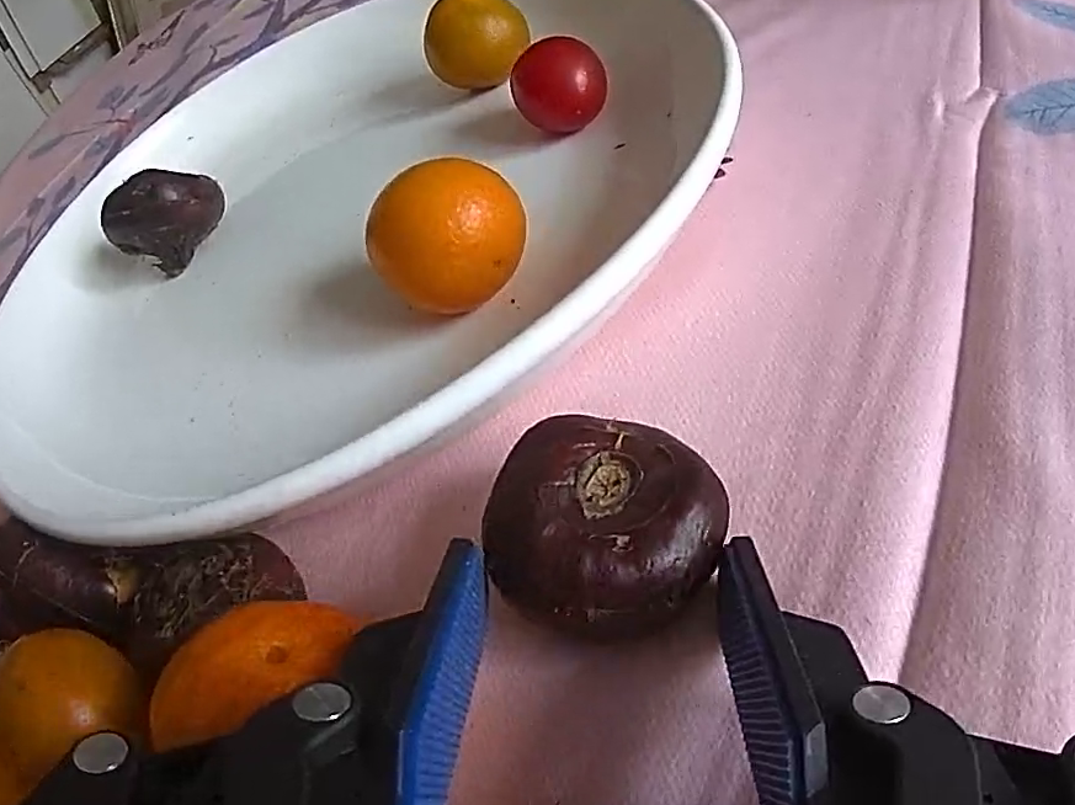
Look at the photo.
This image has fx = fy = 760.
For the orange at (x=446, y=228), the width is 35 mm.
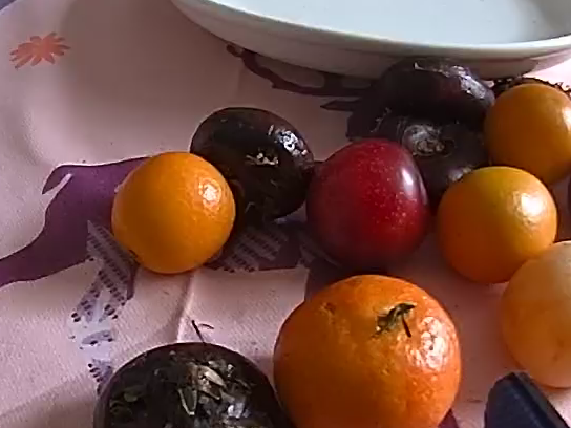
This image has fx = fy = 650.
For the small red fruit at (x=364, y=205), the width is 37 mm.
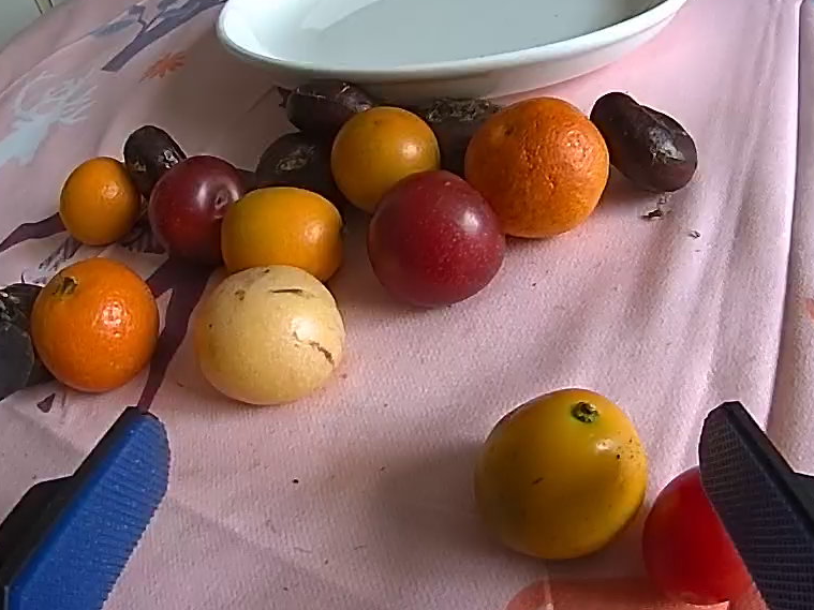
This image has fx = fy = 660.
For the dark round fruit at (x=435, y=242), the width is 38 mm.
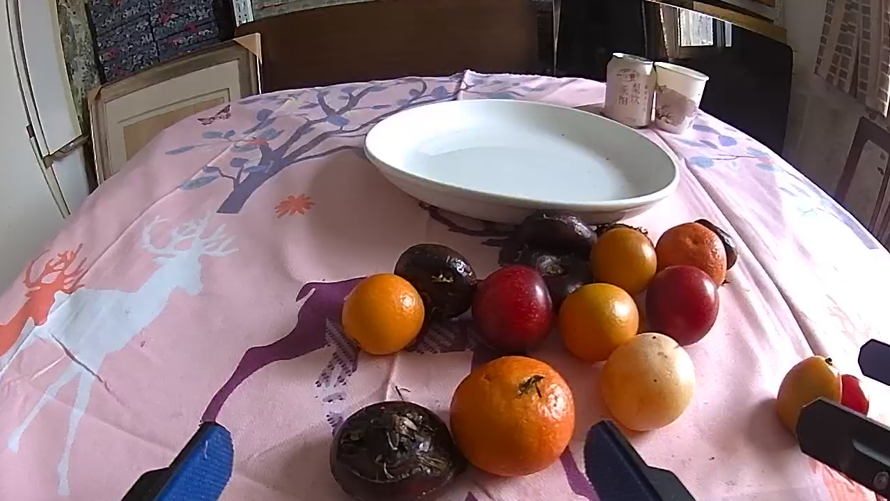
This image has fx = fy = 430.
For the small orange fruit at (x=384, y=311), the width is 35 mm.
